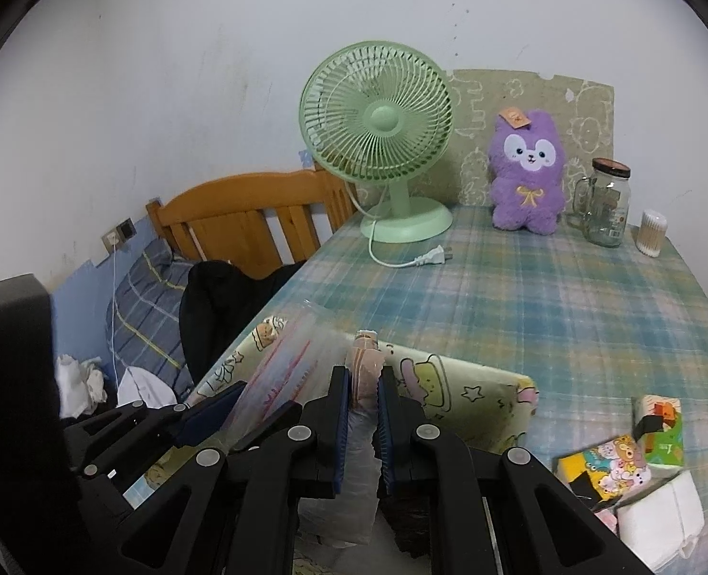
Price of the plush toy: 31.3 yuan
How much distance lies between the spot at (x=184, y=230) and the spot at (x=269, y=470), point to point in inches? Digits only.
45.9

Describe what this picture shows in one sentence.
A black gripper is in front of a table with a plaid cover, which holds a green fan, a purple plush toy, a glass jar and some small packs, with a wooden chair back beside it.

I want the depth gap: how far behind the spot at (x=363, y=277) is the spot at (x=155, y=301) in inches? Digits only.
15.6

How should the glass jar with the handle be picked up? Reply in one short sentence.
Grip it firmly by its handle or around its body and keep it upright, since glass can break.

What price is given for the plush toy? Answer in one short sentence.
The plush toy's price is 31.3 yuan.

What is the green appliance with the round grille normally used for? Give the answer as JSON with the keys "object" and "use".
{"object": "electric fan", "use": "blowing air to cool people or a room"}

Tell me the distance between the spot at (x=303, y=229) and the purple plush at (x=527, y=164). I need it in inches. Digits only.
21.9

